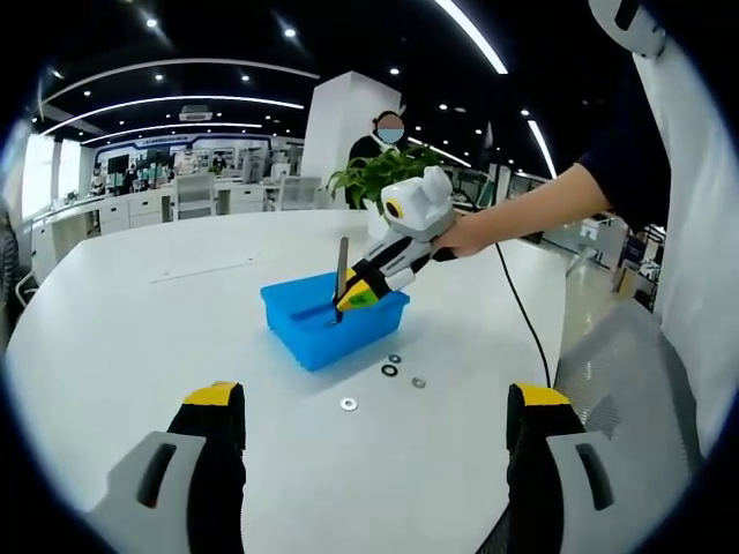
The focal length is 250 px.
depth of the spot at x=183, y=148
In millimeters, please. 3836 mm
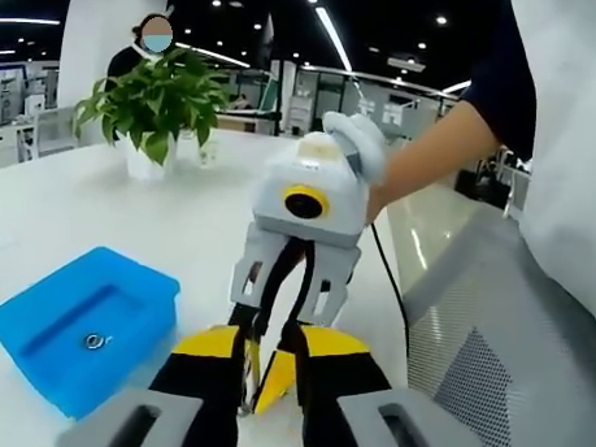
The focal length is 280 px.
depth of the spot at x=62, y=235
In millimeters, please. 324 mm
